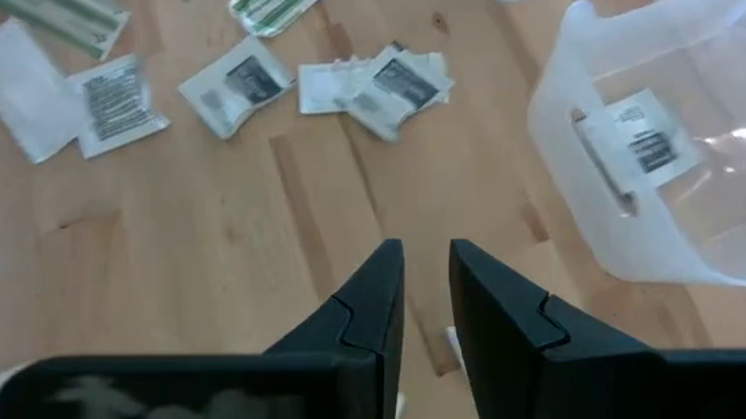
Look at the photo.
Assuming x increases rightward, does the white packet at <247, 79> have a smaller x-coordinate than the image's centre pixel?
yes

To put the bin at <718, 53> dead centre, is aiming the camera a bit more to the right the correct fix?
yes

